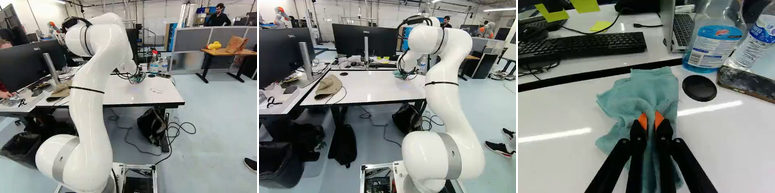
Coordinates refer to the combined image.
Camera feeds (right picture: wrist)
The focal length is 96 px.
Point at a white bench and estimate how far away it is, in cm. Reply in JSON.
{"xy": [562, 161], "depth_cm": 17.3}
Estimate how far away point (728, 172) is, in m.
0.164
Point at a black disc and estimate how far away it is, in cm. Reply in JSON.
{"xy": [699, 88], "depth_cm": 25.7}
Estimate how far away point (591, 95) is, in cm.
24.9
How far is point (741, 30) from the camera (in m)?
0.188
